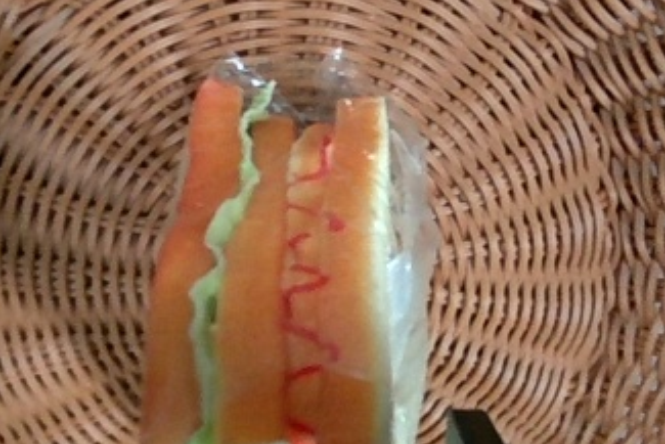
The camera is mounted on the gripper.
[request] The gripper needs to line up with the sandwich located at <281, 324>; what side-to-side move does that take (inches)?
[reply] right by 0.5 in
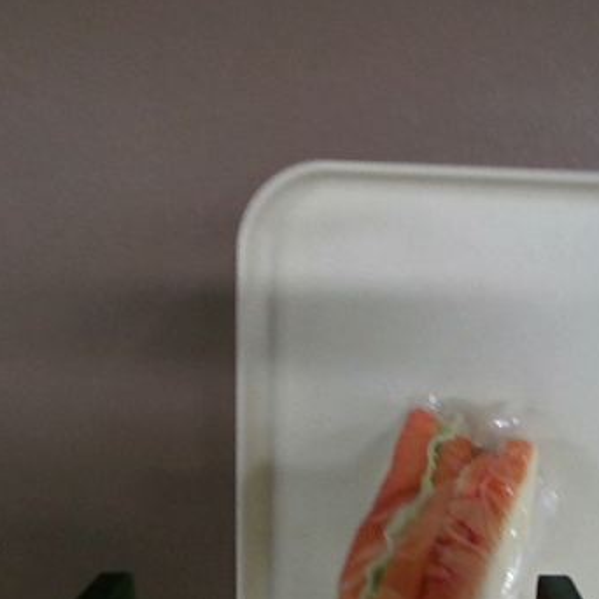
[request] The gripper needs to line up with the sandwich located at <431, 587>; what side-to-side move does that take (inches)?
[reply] right by 1.0 in
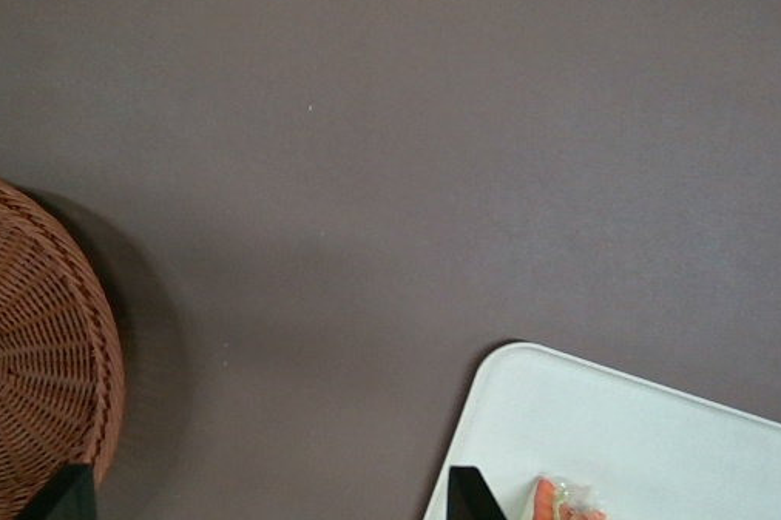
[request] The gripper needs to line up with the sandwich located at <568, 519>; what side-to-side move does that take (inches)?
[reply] right by 7.2 in
